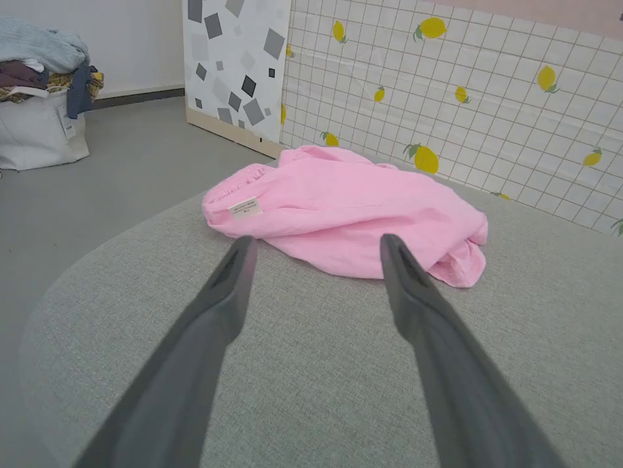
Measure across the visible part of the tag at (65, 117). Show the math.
Actual size ≈ 10.9 cm
Edge pixels: (61, 104), (72, 136)
Apparent size = √((72 - 61)² + (136 - 104)²) = 34 px
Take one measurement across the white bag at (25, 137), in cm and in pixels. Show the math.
Actual size ≈ 21.5 cm
Edge pixels: (20, 103), (31, 168)
Apparent size = √((31 - 20)² + (168 - 103)²) = 66 px
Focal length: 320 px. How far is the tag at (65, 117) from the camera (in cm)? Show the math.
Depth = focal length · actual size / apparent size = 320 · 10.9 / 34 = 102.6 cm
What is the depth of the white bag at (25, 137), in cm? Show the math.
Depth = focal length · actual size / apparent size = 320 · 21.5 / 66 = 104.2 cm
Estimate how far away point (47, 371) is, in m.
0.202
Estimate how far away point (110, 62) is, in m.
1.530
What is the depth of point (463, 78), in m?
0.858
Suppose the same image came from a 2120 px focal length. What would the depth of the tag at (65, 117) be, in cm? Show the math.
Depth = focal length · actual size / apparent size = 2120 · 10.9 / 34 = 679.6 cm
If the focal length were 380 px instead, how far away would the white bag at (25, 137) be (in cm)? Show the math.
Depth = focal length · actual size / apparent size = 380 · 21.5 / 66 = 123.8 cm
